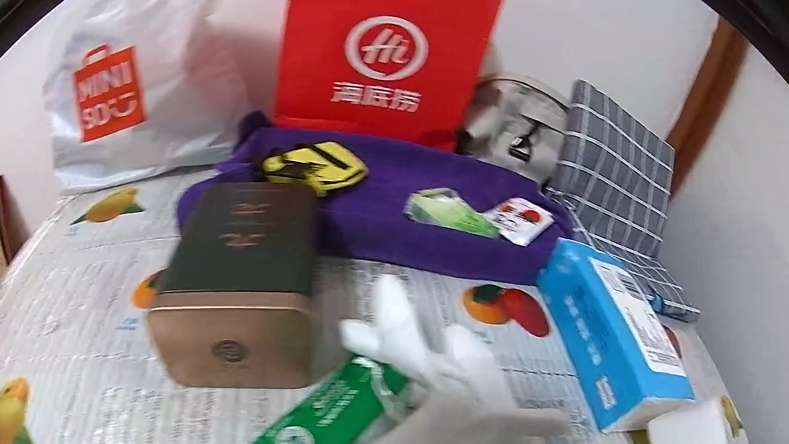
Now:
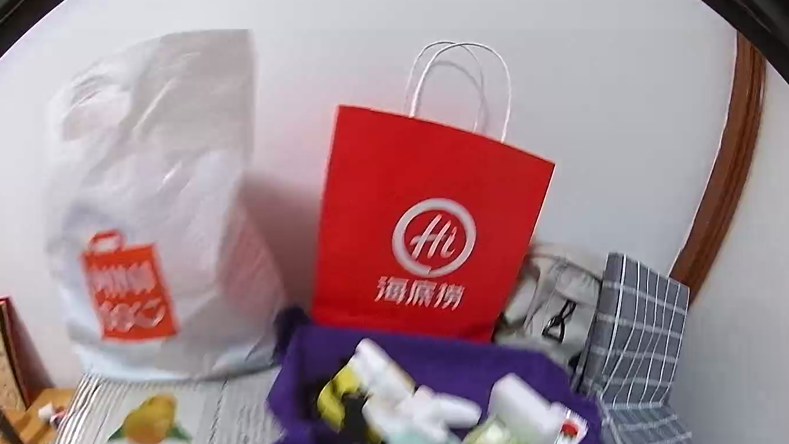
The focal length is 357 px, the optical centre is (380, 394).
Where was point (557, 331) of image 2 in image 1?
[524, 151]
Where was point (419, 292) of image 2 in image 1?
[374, 95]
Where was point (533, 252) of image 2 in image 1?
[494, 77]
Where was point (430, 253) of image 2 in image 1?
[383, 60]
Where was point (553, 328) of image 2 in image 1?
[520, 148]
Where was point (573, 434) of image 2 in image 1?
[535, 220]
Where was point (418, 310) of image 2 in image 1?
[374, 112]
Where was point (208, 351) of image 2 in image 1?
[173, 139]
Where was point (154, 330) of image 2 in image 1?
[126, 119]
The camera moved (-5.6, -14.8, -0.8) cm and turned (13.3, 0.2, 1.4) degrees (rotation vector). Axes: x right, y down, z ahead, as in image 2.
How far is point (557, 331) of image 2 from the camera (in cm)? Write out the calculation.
Match in image 1: (524, 151)
Lens distortion: too large to triangulate
Depth ~ 43.6 cm
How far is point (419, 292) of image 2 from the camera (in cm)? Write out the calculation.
Match in image 1: (374, 95)
Lens distortion: too large to triangulate
Depth ~ 37.3 cm
